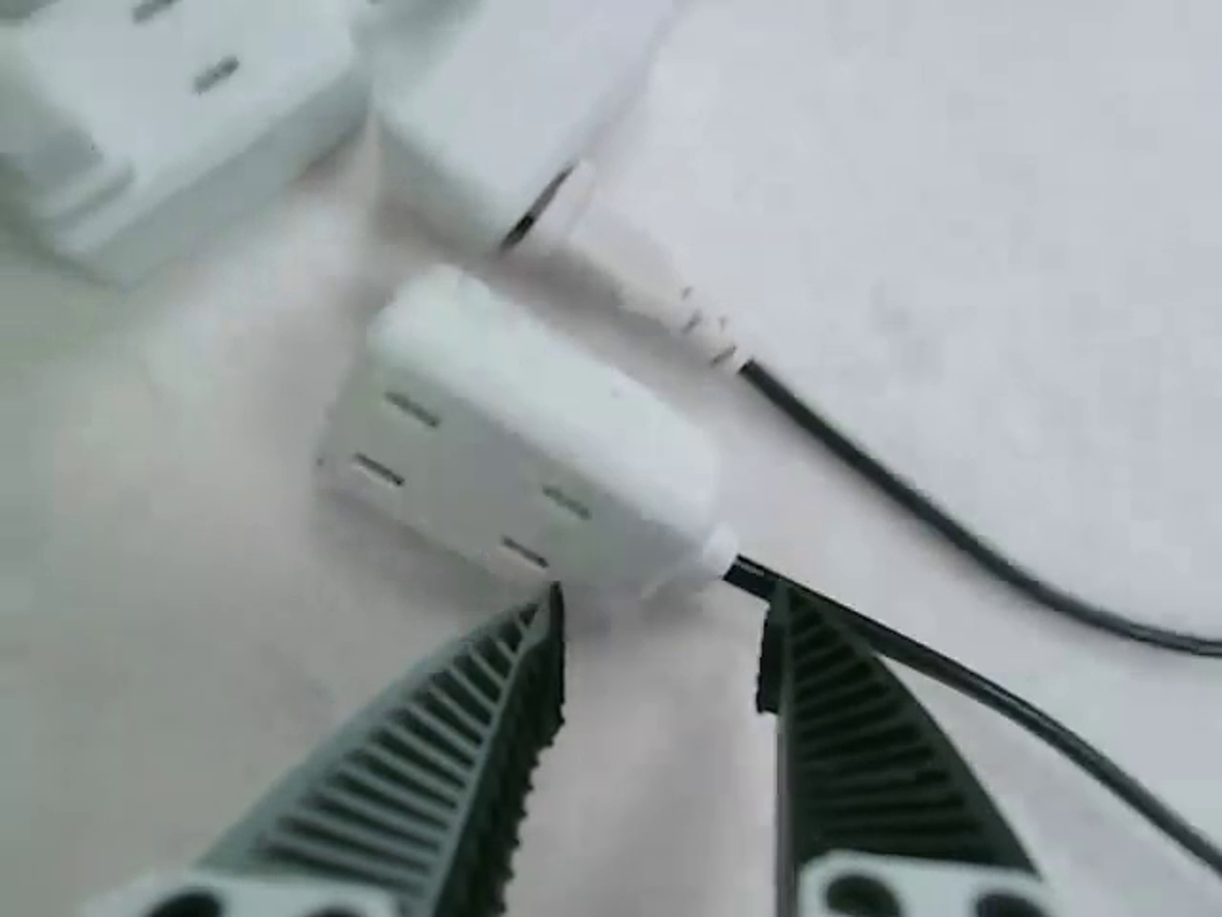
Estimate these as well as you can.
1. If a loop walks image rows from top to bottom, which of the white plug or the white outlet block at (x=516, y=447) does it hit first?
the white plug
2. If you slide a sheet of paper up over the printed photo from its bottom edge, which of the white outlet block at (x=516, y=447) or the white plug gets hidden first?
the white outlet block
